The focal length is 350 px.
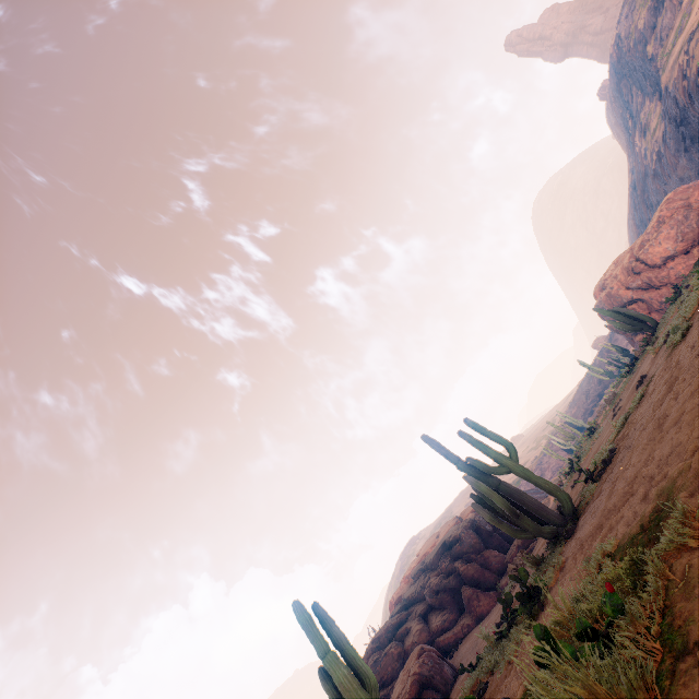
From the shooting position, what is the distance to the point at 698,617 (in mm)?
1588

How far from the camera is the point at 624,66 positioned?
56156 mm

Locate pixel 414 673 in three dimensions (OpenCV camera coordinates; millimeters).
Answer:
(2141, 10670, 11516)

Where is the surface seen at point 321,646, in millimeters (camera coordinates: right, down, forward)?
(-563, 5992, 7062)

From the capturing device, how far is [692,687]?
4.42 feet

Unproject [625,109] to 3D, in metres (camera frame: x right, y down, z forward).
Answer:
(48.16, -41.86, 61.03)

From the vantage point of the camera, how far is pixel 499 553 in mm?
16844

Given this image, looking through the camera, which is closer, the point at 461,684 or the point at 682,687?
the point at 682,687

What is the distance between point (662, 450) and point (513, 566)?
38.7 ft

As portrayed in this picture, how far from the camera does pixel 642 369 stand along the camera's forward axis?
42.7 feet

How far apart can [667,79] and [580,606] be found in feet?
179

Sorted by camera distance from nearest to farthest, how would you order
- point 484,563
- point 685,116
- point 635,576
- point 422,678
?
point 635,576
point 422,678
point 484,563
point 685,116

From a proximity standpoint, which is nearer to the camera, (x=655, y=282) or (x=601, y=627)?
(x=601, y=627)

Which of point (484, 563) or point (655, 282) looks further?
point (655, 282)

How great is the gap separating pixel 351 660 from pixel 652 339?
57.5ft

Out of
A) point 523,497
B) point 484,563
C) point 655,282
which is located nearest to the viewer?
point 523,497

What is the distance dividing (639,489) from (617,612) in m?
2.27

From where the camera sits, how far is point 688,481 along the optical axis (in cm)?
261

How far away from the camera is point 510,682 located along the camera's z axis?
4578 millimetres

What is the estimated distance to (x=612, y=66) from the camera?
61375mm

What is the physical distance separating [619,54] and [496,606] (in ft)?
265

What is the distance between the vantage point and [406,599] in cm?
1934

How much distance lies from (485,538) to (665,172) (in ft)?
159
